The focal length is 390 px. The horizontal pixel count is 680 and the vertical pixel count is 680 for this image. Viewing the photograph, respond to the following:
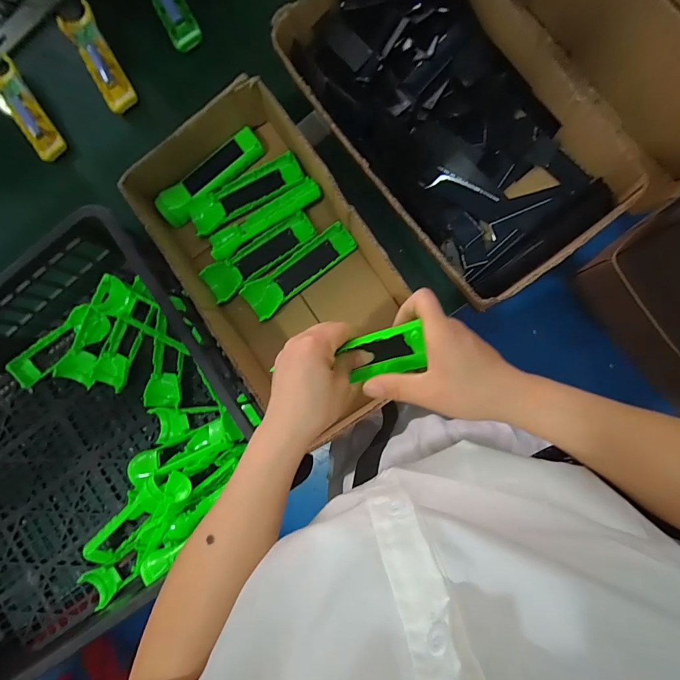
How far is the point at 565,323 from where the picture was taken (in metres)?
1.149

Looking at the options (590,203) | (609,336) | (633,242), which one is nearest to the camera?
(590,203)

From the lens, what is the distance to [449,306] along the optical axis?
0.526 meters

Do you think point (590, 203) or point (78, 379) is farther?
point (78, 379)

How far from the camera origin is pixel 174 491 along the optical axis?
48.8 cm

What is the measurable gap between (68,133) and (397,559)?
91.1 cm

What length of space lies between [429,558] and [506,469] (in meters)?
0.114

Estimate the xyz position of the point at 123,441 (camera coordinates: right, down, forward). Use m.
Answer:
(-0.322, 0.153, 0.575)

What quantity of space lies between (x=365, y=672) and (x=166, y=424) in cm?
46.6

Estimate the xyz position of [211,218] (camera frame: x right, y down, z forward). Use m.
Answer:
(-0.180, -0.170, 0.566)

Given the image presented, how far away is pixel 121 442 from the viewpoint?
0.575 meters

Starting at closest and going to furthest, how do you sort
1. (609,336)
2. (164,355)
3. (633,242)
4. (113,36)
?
(164,355) < (113,36) < (633,242) < (609,336)

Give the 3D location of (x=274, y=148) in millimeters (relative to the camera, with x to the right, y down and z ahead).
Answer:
(-91, -270, 575)

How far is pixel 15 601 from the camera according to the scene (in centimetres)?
57.9

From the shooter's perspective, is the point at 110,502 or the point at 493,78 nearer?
the point at 493,78

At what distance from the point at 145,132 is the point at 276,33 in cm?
29.6

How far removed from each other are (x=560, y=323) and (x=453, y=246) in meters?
0.816

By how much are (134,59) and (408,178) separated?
1.629ft

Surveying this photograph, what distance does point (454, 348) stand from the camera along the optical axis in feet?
0.951

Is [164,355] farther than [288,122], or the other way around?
[164,355]

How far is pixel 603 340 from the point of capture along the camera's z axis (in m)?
1.099

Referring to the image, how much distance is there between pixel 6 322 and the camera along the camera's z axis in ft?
1.734

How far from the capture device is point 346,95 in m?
0.500
